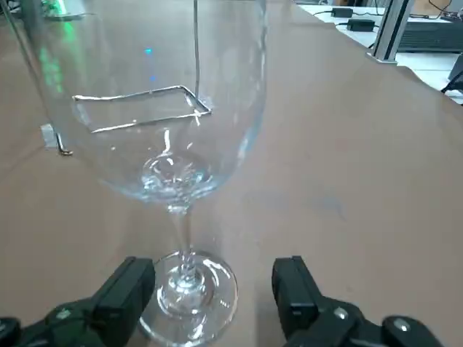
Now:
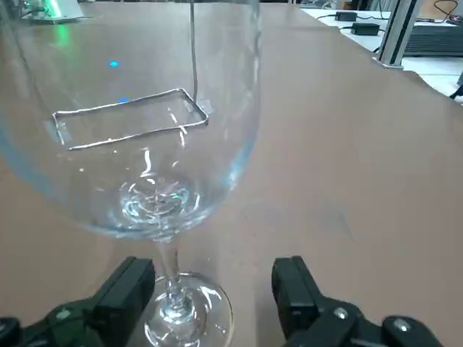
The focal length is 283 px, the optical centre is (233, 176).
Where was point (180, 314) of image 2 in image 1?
[190, 285]
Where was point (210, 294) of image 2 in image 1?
[216, 270]
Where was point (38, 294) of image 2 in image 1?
[59, 271]
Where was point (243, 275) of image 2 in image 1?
[246, 253]
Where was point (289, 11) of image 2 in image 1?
[286, 7]
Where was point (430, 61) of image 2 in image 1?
[423, 57]
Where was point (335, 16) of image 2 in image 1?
[332, 12]
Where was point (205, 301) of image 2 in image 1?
[212, 276]
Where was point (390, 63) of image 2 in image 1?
[384, 59]
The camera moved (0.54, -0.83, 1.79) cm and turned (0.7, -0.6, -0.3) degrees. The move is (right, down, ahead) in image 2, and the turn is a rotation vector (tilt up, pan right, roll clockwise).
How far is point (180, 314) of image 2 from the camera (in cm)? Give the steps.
In image 1: (190, 285)
Lens distortion: small
Without the rotation = (190, 285) rotated by (-0.7, 0.6, 0.3) degrees = (192, 289)
Parallax in y = 289 − 314 = -25 px
Pixels from centre = 289 − 176 = 113 px
Depth = (focal length × move down − pixels from centre × move ahead) / parallax = (283 × (-0.83) − 113 × 1.79) / (-25) = (-234.89 − 202.27) / (-25) = -437.16 / (-25) = 17.5 cm
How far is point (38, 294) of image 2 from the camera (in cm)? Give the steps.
In image 1: (59, 271)
Lens distortion: small
Without the rotation = (59, 271) rotated by (-0.7, 0.6, 0.3) degrees = (62, 273)
Parallax in x = 62 − 38 = 24 px
Pixels from centre = 62 − 233 = -171 px
Depth = (focal length × move right − pixels from centre × move ahead) / parallax = (283 × 0.54 − (-171) × 1.79) / 24 = (152.82 − (-306.09)) / 24 = 458.91 / 24 = 19.1 cm
